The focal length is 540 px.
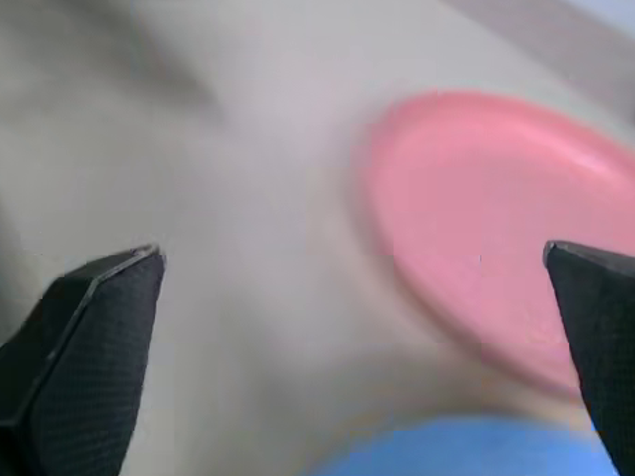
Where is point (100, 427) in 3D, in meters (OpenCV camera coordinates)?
(-0.029, 0.026, 0.072)

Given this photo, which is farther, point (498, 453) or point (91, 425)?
point (498, 453)

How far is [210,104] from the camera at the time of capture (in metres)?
0.29

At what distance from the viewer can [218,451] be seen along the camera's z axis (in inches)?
6.26

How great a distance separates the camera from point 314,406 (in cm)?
18.0

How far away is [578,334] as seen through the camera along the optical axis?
0.304 ft

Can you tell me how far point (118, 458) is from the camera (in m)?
0.08

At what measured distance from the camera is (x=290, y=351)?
7.63 inches

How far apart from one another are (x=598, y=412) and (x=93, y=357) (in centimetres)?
7.6

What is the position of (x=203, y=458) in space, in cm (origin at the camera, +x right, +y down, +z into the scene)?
(-3.3, 6.4, 15.6)

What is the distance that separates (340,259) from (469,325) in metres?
0.06

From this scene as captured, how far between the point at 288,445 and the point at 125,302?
10.2 centimetres

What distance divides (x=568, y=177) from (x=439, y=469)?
8.74 inches

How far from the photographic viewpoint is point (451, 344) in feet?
0.71

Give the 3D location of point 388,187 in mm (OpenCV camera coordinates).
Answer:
(36, -26, 276)

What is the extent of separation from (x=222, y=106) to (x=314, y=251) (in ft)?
0.36

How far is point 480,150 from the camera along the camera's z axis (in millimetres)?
325

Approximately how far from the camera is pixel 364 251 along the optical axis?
0.788ft

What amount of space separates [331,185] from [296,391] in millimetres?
115

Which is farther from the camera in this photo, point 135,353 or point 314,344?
point 314,344

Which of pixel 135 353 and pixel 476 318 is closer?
pixel 135 353

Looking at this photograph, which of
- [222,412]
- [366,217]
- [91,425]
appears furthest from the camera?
[366,217]

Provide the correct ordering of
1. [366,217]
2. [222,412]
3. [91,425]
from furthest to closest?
1. [366,217]
2. [222,412]
3. [91,425]
